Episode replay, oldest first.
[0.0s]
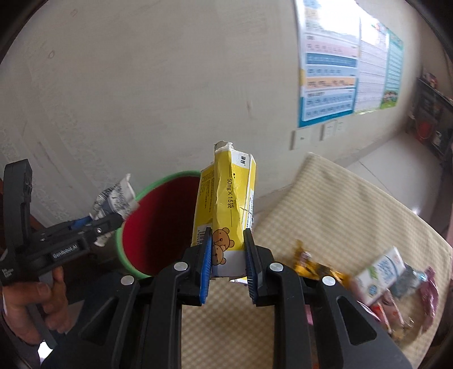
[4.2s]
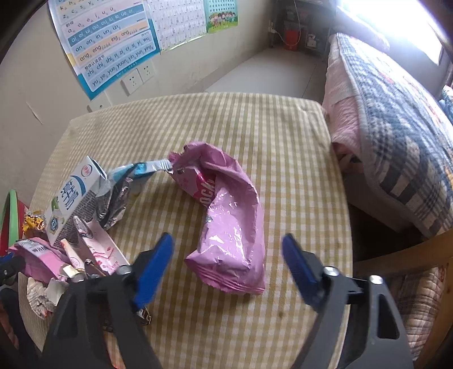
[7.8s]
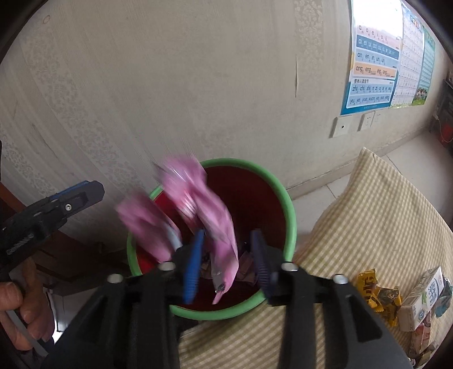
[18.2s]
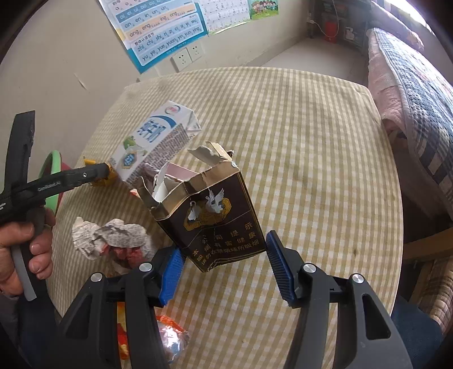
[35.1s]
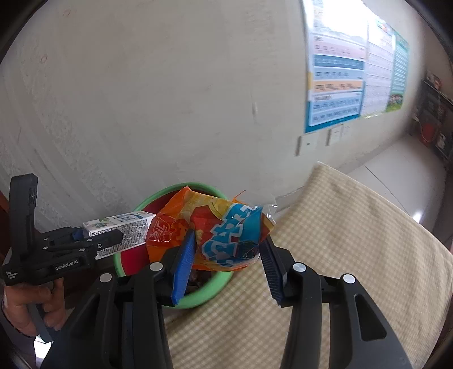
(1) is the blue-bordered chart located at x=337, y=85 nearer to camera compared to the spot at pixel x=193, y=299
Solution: No.
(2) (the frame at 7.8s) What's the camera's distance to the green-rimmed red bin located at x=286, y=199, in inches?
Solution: 8.4 inches.
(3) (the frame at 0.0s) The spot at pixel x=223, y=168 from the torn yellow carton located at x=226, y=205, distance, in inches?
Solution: 1.3 inches.
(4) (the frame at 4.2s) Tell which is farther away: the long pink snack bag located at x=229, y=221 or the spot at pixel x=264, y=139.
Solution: The spot at pixel x=264, y=139.
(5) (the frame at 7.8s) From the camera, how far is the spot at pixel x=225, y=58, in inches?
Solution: 10.0 inches.
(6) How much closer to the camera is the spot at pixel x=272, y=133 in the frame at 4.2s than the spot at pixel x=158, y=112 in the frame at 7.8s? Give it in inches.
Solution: 4.1 inches.
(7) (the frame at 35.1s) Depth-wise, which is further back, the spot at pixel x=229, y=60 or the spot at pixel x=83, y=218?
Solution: The spot at pixel x=83, y=218.
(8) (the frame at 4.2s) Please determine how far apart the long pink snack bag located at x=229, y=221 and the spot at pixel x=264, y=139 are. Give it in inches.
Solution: 4.8 inches.
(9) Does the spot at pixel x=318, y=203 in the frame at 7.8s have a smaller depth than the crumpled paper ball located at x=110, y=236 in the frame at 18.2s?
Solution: No.
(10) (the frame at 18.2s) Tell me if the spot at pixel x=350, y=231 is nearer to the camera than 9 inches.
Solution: Yes.
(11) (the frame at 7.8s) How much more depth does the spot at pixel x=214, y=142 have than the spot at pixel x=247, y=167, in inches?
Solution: 5.7 inches.
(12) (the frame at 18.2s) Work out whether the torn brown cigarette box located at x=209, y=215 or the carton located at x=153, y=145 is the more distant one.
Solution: The carton.
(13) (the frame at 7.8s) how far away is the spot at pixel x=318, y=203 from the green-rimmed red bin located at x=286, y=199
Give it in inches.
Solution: 24.1 inches.
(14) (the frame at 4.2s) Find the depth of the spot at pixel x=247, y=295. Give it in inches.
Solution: 4.9 inches.
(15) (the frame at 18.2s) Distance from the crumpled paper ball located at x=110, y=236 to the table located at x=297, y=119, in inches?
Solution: 9.0 inches.
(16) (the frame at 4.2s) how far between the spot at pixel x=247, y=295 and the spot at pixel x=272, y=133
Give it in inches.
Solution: 7.0 inches.
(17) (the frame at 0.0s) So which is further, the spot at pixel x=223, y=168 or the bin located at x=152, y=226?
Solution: The bin located at x=152, y=226.
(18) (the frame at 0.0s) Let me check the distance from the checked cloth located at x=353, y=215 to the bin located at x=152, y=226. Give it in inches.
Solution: 18.3 inches.
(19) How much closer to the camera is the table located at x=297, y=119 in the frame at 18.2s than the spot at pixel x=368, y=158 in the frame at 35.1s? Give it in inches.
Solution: 28.2 inches.
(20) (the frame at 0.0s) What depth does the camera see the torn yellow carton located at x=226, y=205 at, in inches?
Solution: 4.7 inches.
